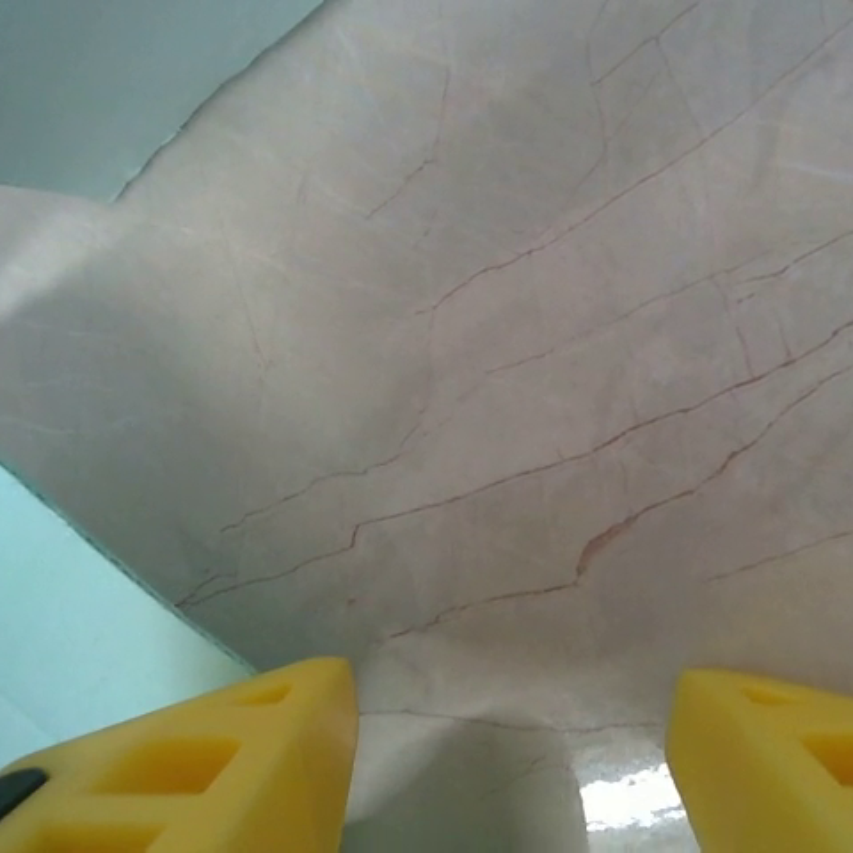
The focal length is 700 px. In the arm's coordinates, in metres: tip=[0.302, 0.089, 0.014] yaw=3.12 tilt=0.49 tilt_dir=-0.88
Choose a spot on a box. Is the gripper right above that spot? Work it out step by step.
Box: at (38, 606)
Where the gripper would land: (531, 675)
Gap right in the image ≈ -0.098 m
Gap up in the image ≈ 0.000 m
Image right, in the arm's axes = (cos(yaw), sin(yaw)) = (cos(3.12), sin(3.12)) = (-1.000, 0.022)
Image up, in the arm's axes = (-sin(yaw), cos(yaw)) = (-0.022, -1.000)
Move = gap right × image right + gap up × image up = -0.098 × (-1.000, 0.022) + 0.000 × (-0.022, -1.000) = (0.098, -0.002) m
Target = tip + move = (0.302, 0.089) + (0.098, -0.002) = (0.400, 0.087) m
Length of the move = √(0.098² + (-0.002)²) = 0.098 m
Lined up (within 0.02 m)? 0.098 ≥ 0.02, so no
